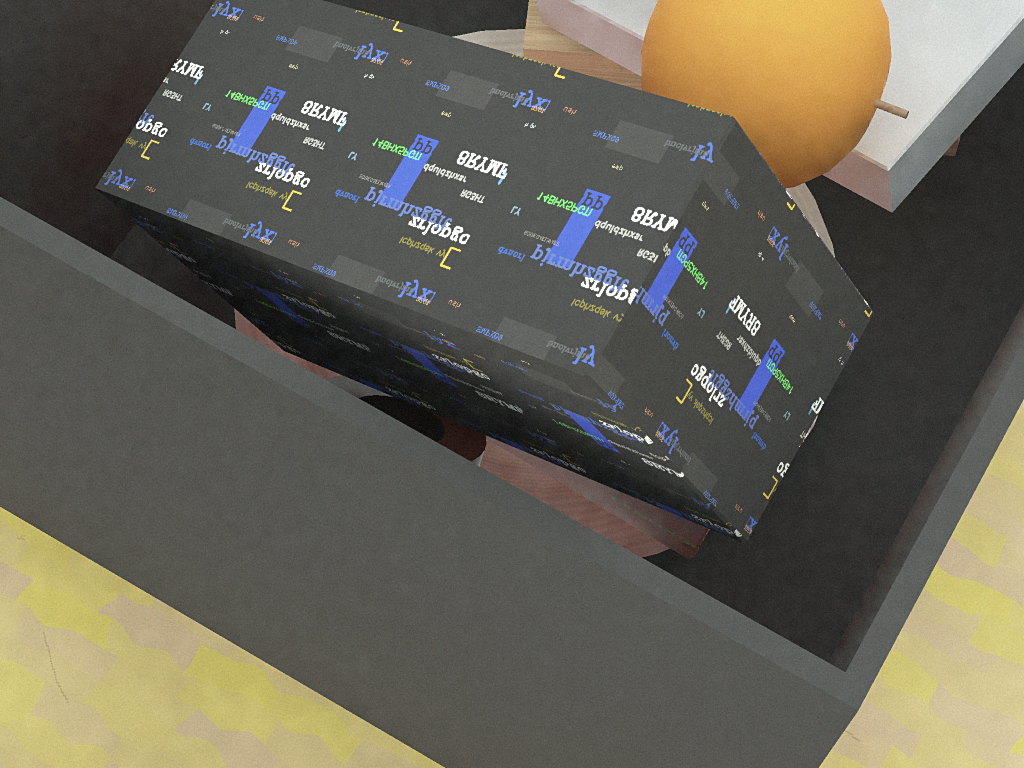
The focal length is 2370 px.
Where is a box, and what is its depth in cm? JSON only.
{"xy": [500, 246], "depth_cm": 55.8}
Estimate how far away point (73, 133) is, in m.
0.746
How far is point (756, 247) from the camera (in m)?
0.565
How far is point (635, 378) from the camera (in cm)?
54.4
